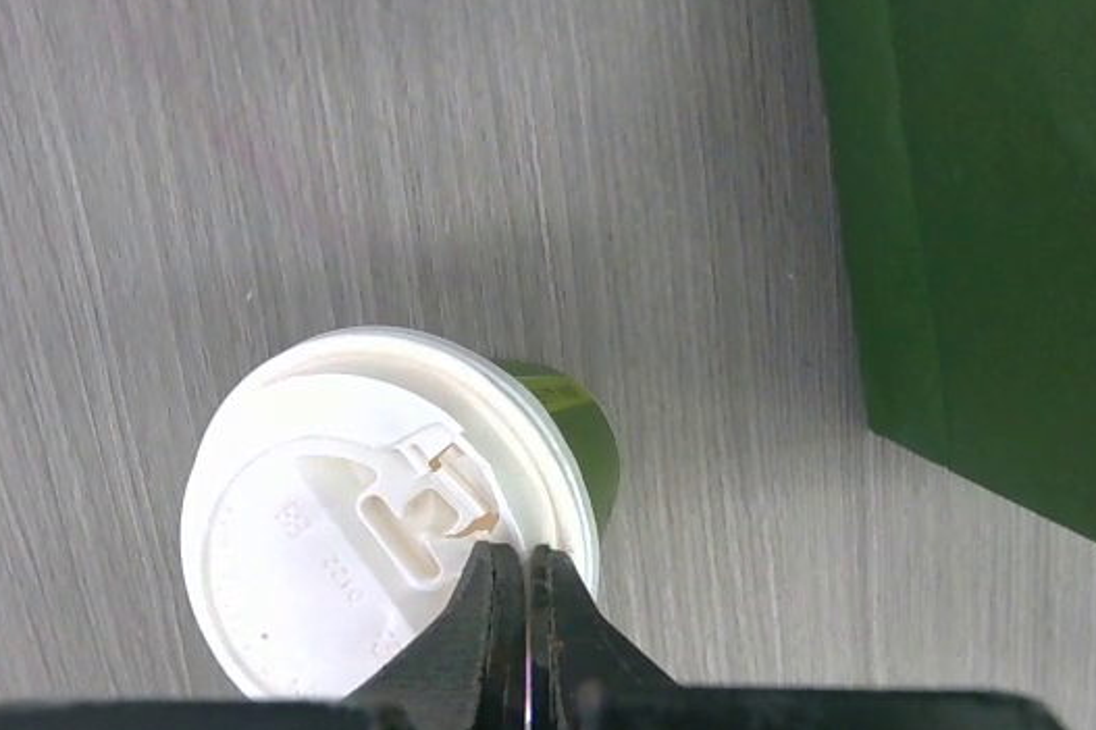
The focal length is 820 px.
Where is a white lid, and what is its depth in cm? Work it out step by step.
Position in the image: (344, 498)
Edge pixels: (186, 579), (548, 420)
Span in pixels = sqrt((548 - 186)^2 + (579 - 420)^2) = 395 px
Real span: about 8.3 cm
Distance = focal length * real span / span in pixels = 820 * 8.3 / 395 = 17.2 cm
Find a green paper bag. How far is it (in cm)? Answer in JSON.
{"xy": [1020, 98], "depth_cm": 15.6}
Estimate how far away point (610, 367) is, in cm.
28.2
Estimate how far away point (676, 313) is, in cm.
27.8
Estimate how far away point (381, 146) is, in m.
0.27
